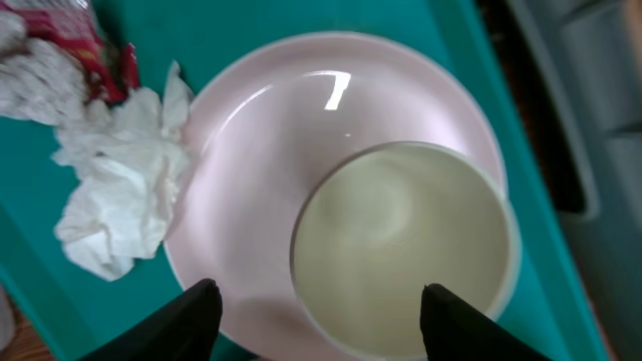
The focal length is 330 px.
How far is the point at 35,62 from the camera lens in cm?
14.9

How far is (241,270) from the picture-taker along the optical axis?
0.652 feet

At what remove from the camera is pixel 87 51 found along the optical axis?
6.39 inches

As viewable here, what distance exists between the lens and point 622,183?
0.14 meters

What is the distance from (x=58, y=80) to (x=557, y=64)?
0.762 feet

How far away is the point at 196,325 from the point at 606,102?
17.1 cm

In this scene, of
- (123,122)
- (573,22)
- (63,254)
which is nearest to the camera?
(573,22)

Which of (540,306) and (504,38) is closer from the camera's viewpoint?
(504,38)

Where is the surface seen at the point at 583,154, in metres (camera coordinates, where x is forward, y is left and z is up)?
(0.157, -0.127, 0.013)

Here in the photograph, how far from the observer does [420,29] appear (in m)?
0.18

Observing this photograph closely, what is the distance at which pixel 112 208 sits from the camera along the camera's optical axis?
0.16 meters

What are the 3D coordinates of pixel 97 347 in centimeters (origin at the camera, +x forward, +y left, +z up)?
(21.1, 14.7, -10.9)

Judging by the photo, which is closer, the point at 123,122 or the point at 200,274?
the point at 123,122

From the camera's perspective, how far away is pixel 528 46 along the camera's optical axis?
0.509 feet

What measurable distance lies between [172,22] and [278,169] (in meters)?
0.10

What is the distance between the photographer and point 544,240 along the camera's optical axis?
19.4 centimetres

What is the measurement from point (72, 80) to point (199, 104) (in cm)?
6.1

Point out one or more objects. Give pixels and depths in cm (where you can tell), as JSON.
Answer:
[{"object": "deep bowl", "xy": [402, 241]}, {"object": "wrapper", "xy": [69, 40], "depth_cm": 15.8}, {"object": "napkin", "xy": [114, 196], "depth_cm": 16.5}, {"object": "plate", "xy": [260, 130], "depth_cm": 18.5}]
